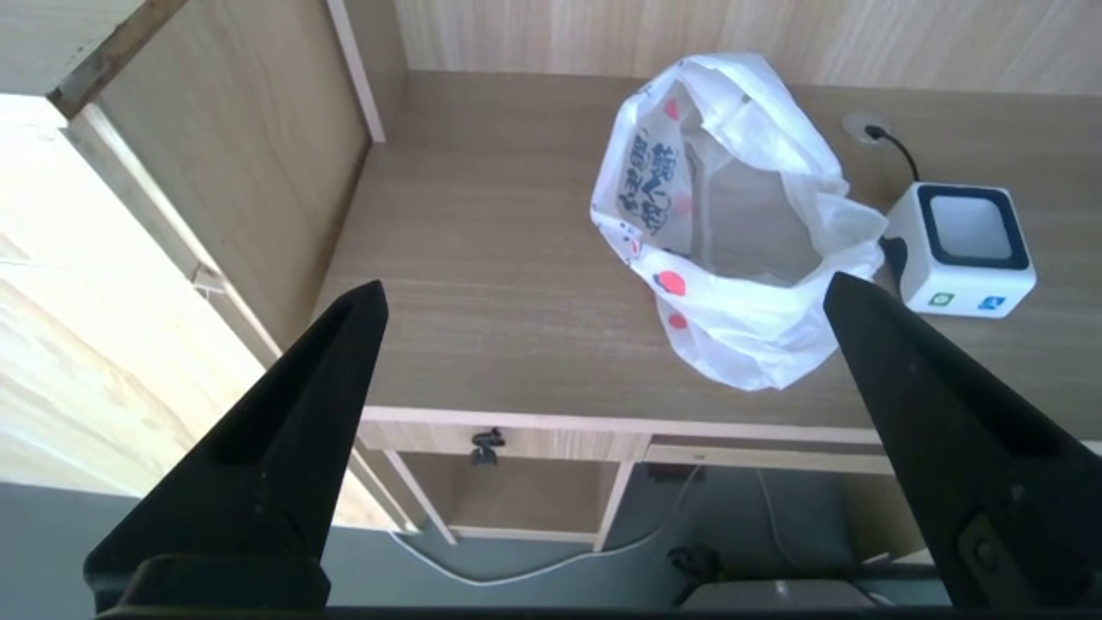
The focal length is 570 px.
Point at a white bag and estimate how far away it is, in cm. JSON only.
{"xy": [729, 221], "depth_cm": 59.2}
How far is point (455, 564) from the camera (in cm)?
107.4
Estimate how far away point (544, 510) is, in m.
1.019
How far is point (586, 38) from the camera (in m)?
0.684
